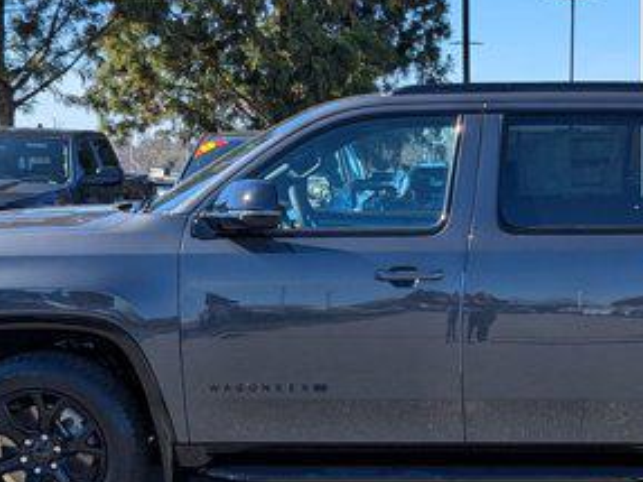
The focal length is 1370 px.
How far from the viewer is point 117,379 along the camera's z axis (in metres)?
5.68

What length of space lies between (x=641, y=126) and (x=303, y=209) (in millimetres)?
1406

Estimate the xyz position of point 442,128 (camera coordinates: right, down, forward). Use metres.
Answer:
(0.49, -0.45, 5.57)

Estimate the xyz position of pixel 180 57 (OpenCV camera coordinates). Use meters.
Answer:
(-3.09, -4.03, 31.02)

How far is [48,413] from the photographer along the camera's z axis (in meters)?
5.66

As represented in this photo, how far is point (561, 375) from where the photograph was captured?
17.4 ft

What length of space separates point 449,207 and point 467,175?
0.15 meters

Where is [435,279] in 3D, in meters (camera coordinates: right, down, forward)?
(0.45, 0.15, 5.33)

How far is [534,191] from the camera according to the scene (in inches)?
214

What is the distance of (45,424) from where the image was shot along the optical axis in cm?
566

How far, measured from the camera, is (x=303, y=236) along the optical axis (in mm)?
5488

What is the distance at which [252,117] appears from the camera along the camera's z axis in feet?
106

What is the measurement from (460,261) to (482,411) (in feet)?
1.97

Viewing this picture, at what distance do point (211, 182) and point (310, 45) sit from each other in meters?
25.1

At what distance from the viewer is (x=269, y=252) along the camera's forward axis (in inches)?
215

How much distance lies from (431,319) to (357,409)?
47 centimetres

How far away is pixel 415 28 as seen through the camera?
34.1m

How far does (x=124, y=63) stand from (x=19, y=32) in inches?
269
